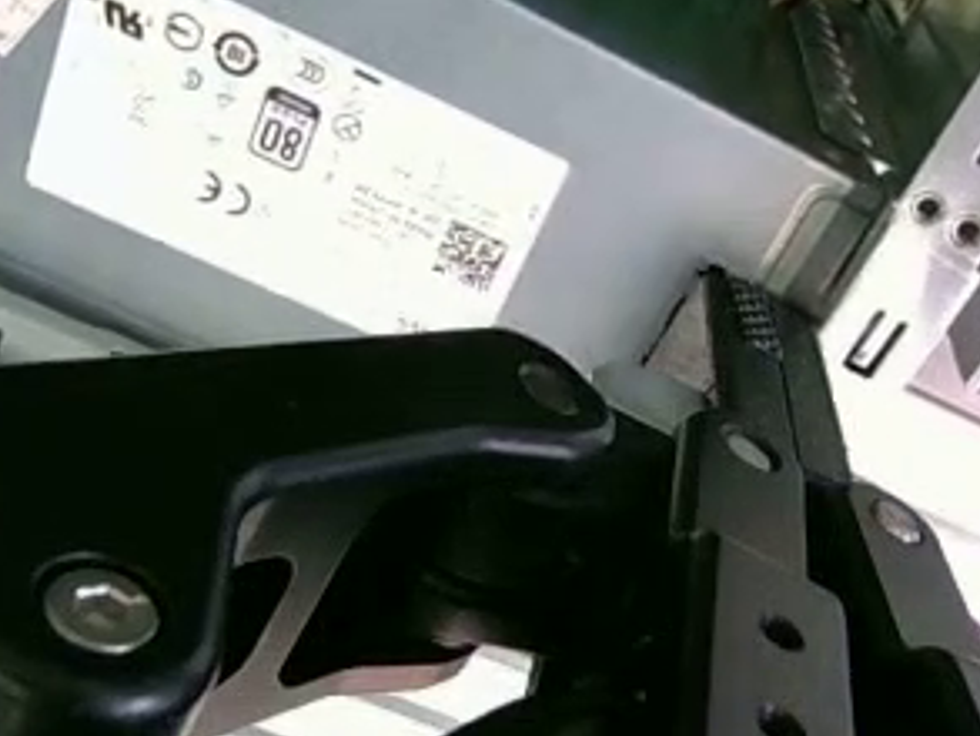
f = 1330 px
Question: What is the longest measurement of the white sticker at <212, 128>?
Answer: 7.6 centimetres

